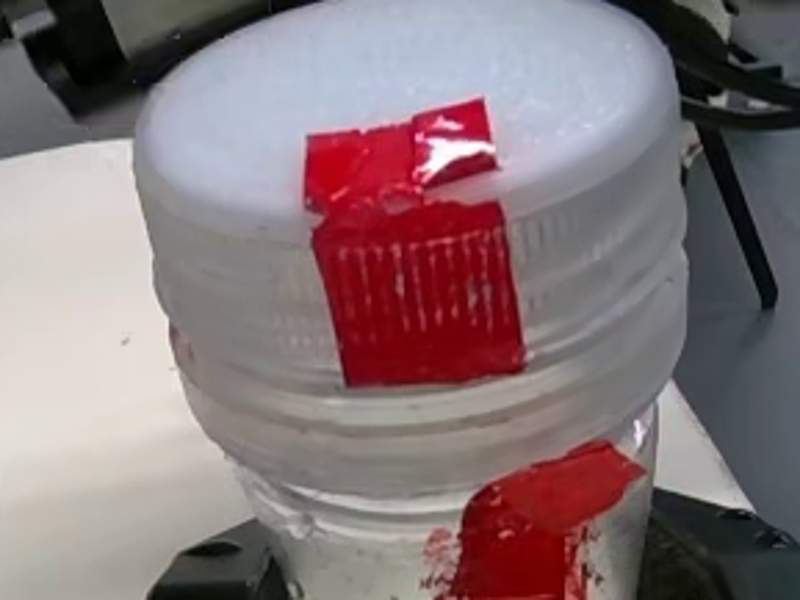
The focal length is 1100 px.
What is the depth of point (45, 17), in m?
0.113
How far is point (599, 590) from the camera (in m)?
0.080
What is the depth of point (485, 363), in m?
0.063
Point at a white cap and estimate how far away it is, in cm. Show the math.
Position in the image: (574, 84)
Endpoints: (156, 273), (681, 207)
Size in the image = sqrt((681 - 156)**2 + (273 - 207)**2) = 529 px
Real size ~ 3.3 cm
Depth = focal length * real size / size in the image = 1100 * 3.3 / 529 = 6.9 cm
